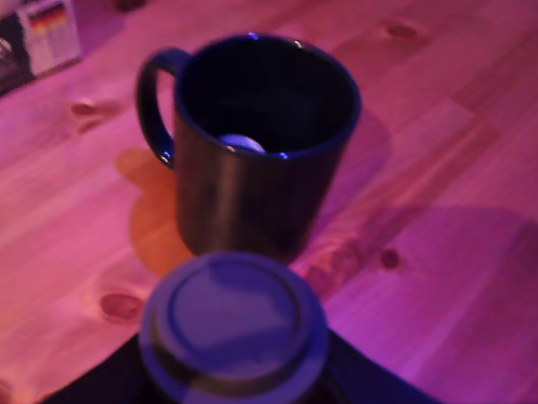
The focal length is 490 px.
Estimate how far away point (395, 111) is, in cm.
35.6
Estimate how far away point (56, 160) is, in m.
0.309
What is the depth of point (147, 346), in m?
0.092
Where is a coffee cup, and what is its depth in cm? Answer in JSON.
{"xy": [234, 336], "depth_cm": 8.7}
